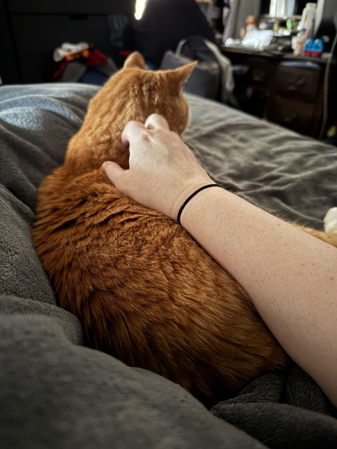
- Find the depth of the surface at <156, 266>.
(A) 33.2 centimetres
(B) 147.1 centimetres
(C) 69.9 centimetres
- (A) 33.2 centimetres
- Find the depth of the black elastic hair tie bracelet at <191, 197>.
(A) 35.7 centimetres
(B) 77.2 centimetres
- (A) 35.7 centimetres
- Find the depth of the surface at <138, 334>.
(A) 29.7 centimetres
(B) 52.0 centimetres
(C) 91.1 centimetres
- (A) 29.7 centimetres
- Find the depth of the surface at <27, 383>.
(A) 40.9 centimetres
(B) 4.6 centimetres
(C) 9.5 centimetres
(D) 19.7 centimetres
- (D) 19.7 centimetres
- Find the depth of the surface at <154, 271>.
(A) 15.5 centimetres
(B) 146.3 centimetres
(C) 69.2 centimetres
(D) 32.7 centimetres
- (D) 32.7 centimetres
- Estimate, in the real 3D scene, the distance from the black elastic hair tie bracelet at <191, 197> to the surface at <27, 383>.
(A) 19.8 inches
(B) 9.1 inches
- (B) 9.1 inches
